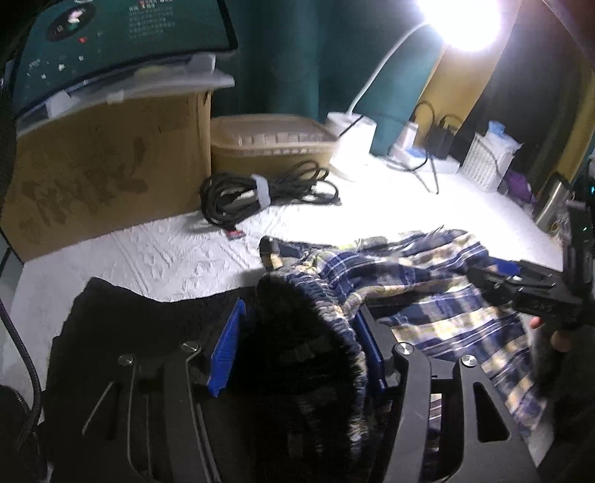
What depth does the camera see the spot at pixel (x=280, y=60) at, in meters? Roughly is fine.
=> Approximately 0.22 m.
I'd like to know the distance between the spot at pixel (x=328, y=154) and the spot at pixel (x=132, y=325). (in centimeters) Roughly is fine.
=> Estimated: 25 cm.
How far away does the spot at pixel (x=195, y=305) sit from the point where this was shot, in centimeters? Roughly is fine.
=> Estimated at 13 cm.
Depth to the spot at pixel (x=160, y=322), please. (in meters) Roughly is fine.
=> That's 0.11 m.
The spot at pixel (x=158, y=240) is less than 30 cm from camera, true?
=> Yes
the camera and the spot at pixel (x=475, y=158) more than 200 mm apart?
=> Yes
